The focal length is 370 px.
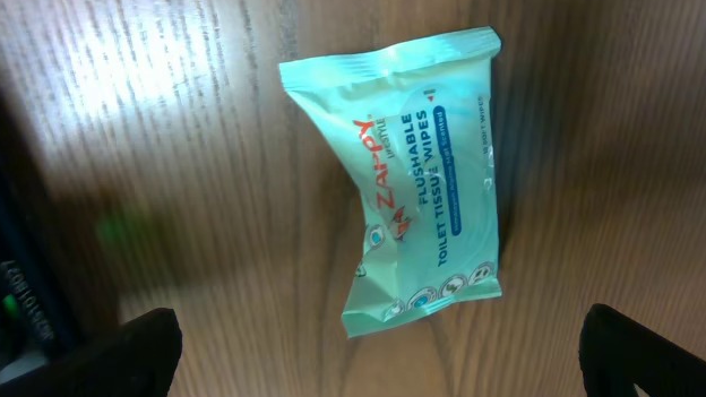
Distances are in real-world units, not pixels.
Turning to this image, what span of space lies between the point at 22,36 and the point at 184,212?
0.093 meters

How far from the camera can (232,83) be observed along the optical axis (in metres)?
0.157

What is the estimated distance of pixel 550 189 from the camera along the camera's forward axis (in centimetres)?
18.7

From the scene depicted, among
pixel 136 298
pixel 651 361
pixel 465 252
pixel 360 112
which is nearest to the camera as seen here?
pixel 651 361

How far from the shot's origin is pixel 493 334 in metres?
0.222

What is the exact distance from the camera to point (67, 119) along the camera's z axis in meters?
0.159

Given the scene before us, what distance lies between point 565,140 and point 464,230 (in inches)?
3.07

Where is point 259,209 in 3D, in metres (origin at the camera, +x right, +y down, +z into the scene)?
(-0.046, 0.006, 0.181)

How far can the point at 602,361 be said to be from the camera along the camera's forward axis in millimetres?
82

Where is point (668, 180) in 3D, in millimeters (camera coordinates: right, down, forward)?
(166, -10, 191)

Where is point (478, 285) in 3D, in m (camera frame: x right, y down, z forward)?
(0.058, 0.040, 0.169)

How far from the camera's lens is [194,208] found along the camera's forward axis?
17.8 cm

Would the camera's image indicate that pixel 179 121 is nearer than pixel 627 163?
Yes

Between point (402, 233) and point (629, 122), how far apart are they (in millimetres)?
134

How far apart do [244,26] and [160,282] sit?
0.135m

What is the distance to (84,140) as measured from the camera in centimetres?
16.3

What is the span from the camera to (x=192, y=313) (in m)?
0.202

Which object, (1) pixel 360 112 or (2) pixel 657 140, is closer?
(1) pixel 360 112

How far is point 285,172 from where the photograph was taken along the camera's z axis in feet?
0.572

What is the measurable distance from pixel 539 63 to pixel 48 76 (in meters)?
0.210

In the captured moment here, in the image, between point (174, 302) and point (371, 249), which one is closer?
point (371, 249)

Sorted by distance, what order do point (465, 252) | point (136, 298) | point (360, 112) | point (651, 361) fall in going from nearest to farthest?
point (651, 361), point (360, 112), point (465, 252), point (136, 298)
